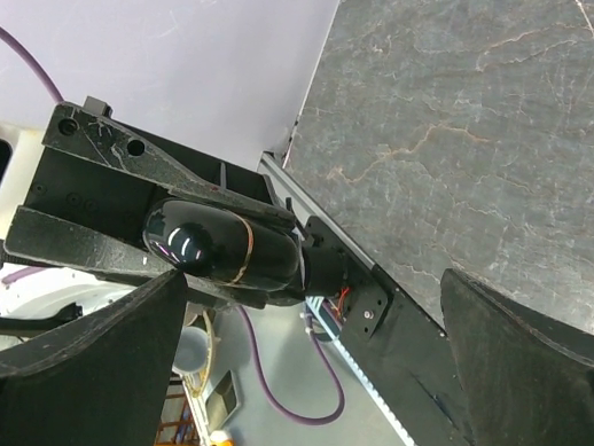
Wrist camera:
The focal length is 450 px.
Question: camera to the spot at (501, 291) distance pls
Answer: Depth: 39.3cm.

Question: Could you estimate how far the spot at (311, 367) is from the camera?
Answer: It's 62.5cm away.

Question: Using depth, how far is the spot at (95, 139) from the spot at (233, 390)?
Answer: About 69.8cm.

